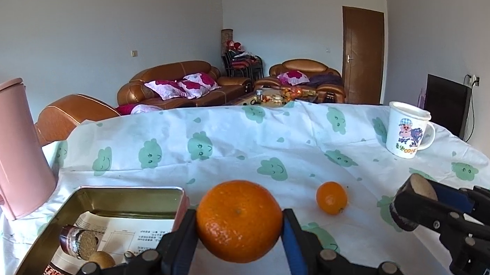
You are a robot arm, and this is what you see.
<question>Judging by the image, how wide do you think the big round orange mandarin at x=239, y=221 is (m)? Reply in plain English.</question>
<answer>The width of the big round orange mandarin at x=239, y=221 is 0.043 m.</answer>
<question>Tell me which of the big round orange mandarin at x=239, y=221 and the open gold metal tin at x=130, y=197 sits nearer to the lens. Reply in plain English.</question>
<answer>Between the big round orange mandarin at x=239, y=221 and the open gold metal tin at x=130, y=197, the one closer to the camera is the big round orange mandarin.</answer>
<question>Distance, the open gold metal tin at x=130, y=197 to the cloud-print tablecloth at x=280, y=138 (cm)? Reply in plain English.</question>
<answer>The vector from the open gold metal tin at x=130, y=197 to the cloud-print tablecloth at x=280, y=138 has a length of 27.9 cm.</answer>
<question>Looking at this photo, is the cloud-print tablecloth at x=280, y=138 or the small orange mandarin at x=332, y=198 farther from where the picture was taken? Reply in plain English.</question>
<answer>Seen from the camera, of the cloud-print tablecloth at x=280, y=138 and the small orange mandarin at x=332, y=198 the further one is the cloud-print tablecloth.</answer>
